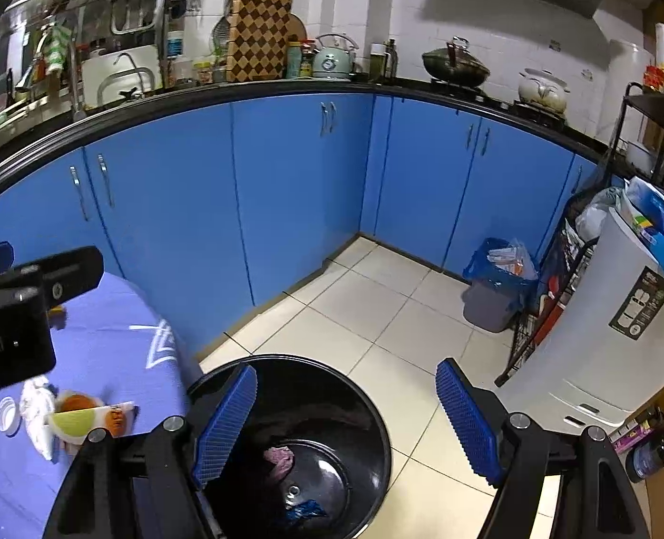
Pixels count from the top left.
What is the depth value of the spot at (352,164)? 1.181 metres
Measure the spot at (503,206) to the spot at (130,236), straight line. 1.226 metres
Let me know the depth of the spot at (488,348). 0.980 metres
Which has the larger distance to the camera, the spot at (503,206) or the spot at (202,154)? the spot at (503,206)
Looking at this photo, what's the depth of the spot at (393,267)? 1.355 metres
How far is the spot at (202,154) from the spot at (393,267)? 0.989 metres
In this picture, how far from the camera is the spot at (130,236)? 0.540 metres
